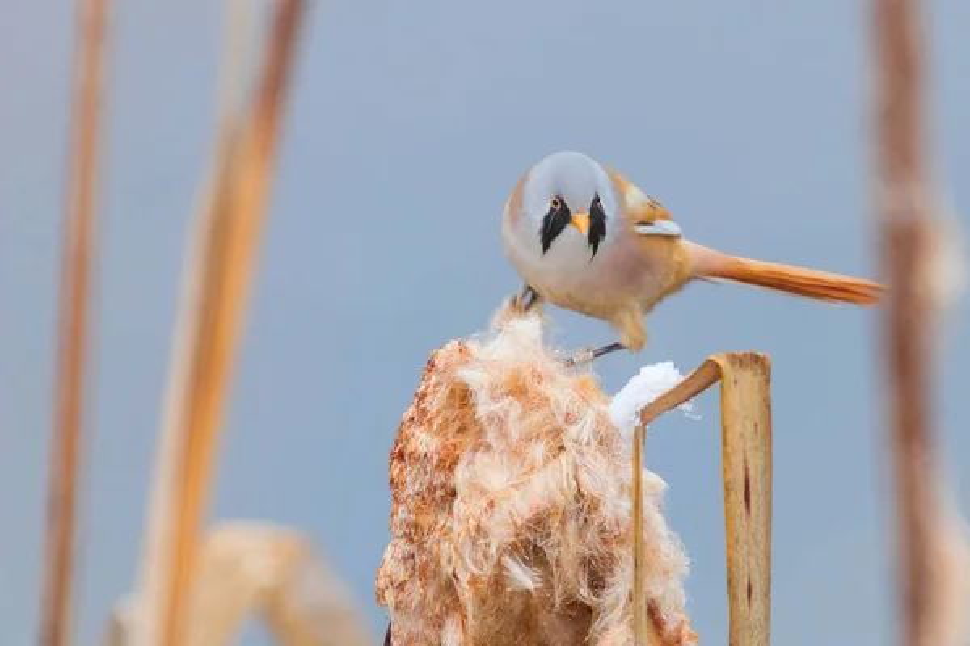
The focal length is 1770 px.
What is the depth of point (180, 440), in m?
0.243
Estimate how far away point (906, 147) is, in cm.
22.2
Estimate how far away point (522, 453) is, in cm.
39.9
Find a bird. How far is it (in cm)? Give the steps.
Position in the image: (628, 251)
Opposite edges: (501, 222), (877, 302)
Apparent span = √((877 − 501)² + (302 − 222)²) = 384 px
Actual span ≈ 11.0 cm
Distance = focal length × actual span ÷ apparent span = 1770 × 11.0 ÷ 384 = 50.7 cm
